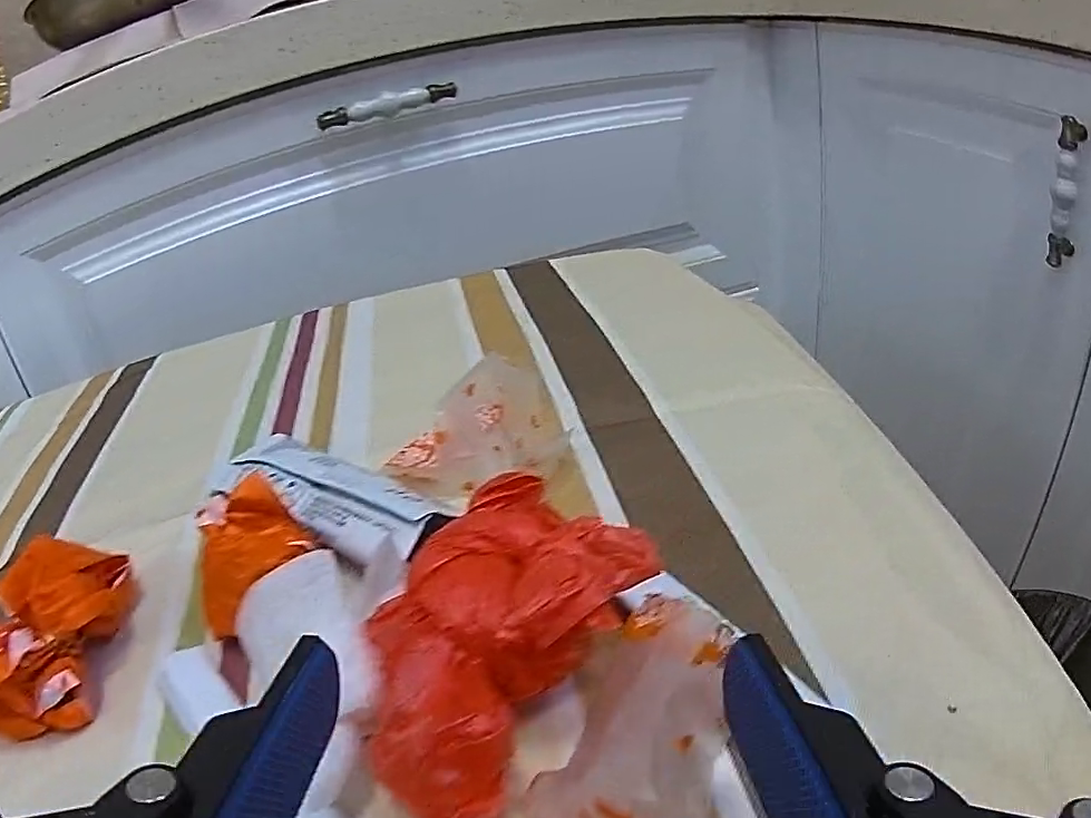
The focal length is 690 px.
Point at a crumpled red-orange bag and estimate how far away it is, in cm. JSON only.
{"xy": [499, 635], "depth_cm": 14.7}
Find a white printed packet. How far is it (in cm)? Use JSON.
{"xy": [332, 513], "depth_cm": 22.5}
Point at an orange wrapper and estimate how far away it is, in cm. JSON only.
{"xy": [48, 646], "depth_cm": 17.6}
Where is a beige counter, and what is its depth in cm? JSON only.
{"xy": [644, 11], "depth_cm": 52.2}
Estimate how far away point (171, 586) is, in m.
0.234
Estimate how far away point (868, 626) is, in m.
0.176
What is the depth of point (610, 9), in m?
0.511
